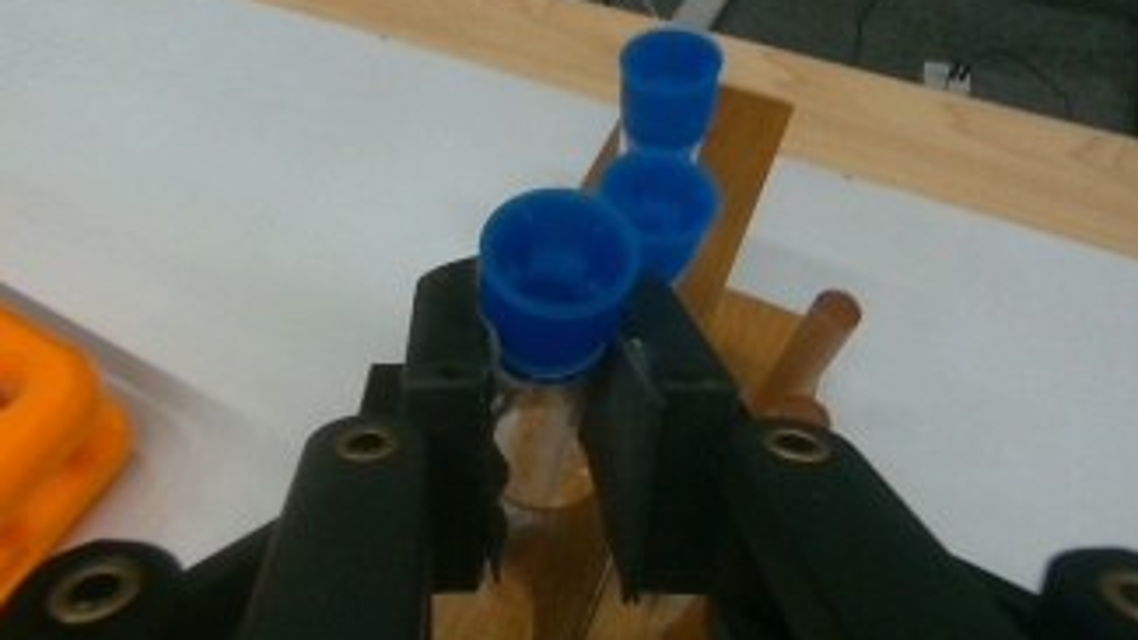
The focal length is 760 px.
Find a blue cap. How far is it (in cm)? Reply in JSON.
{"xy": [558, 246], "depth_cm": 8.6}
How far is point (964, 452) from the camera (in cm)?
21.1
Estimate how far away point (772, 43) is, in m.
1.369
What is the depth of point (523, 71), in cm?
35.7
